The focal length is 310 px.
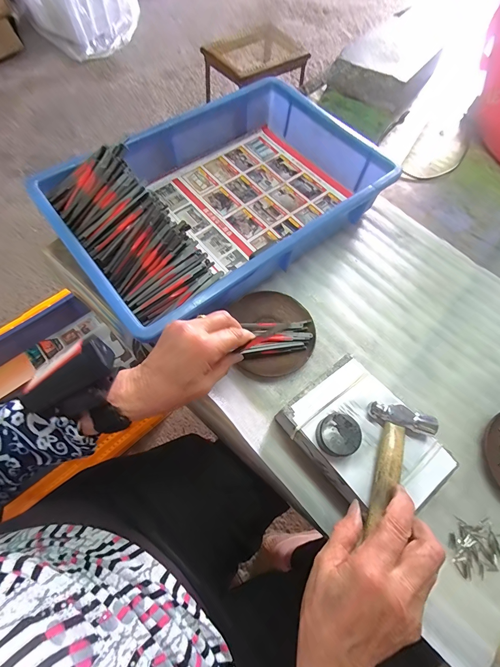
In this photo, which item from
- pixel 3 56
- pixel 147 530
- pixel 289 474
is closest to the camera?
pixel 289 474

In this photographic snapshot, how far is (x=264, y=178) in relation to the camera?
52.0 centimetres

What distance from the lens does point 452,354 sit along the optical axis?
405mm

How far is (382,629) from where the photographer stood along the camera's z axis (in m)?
0.209

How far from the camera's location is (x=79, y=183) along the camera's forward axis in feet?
1.276

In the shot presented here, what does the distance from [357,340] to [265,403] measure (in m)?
0.149

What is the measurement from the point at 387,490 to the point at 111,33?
2298mm

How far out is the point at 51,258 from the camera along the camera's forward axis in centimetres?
44.6

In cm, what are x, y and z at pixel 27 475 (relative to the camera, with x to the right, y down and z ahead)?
(-21.8, 13.9, 30.3)

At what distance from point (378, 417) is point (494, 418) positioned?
0.568 feet

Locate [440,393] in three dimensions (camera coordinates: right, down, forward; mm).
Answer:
(236, 75, 383)

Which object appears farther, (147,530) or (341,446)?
(147,530)

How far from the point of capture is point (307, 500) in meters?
0.318

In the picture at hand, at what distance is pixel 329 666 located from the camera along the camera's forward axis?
8.21 inches

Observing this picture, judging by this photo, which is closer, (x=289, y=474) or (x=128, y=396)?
(x=128, y=396)

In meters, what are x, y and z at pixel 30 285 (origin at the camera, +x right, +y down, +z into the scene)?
(-0.786, -0.170, 1.106)

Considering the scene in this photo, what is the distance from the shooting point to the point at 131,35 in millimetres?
1627

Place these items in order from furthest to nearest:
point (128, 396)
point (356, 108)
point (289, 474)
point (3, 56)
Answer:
point (3, 56) → point (356, 108) → point (289, 474) → point (128, 396)

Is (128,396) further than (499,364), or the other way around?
(499,364)

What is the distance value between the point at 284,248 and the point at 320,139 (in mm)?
271

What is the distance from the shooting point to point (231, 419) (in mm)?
341

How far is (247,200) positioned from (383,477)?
1.408 feet

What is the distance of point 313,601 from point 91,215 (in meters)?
0.446
